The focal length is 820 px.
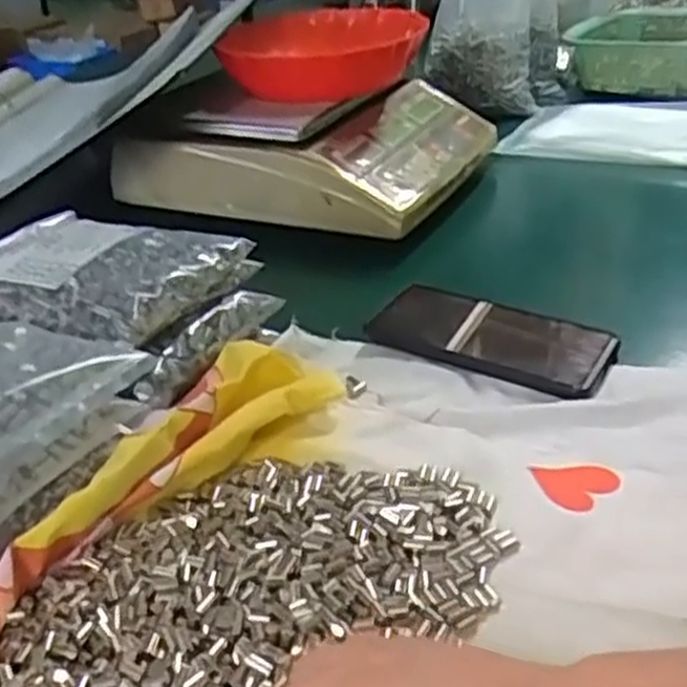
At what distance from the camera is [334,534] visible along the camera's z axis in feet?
1.374

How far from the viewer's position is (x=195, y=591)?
38.0 cm

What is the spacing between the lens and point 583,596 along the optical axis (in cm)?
37.8

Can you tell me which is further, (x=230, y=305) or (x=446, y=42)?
(x=446, y=42)

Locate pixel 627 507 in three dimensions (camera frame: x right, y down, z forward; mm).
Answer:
(149, 86, 428)

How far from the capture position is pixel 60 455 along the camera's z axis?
16.33 inches

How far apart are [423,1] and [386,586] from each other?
1.706 metres

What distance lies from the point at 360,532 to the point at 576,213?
1.850ft

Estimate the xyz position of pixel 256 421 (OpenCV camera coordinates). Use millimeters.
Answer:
(-50, 45, 476)

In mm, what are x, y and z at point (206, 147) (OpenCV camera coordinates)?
(-128, -183, 760)

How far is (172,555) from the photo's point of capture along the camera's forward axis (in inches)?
15.75

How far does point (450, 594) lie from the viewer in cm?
38.6

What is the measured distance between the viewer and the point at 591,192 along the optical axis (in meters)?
0.863

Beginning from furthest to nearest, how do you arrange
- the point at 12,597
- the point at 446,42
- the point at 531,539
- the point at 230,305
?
1. the point at 446,42
2. the point at 230,305
3. the point at 531,539
4. the point at 12,597

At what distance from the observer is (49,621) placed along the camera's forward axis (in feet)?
1.253

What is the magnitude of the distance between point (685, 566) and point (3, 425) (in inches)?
12.87

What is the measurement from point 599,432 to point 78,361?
29.4 cm

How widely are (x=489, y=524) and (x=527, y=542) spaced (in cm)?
2.1

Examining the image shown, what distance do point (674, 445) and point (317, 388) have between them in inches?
8.24

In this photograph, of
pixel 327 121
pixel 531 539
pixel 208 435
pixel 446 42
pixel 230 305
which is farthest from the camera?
pixel 446 42

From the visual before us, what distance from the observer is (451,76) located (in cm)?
102.6

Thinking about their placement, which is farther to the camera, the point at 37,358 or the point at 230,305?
the point at 230,305

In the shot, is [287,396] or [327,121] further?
[327,121]
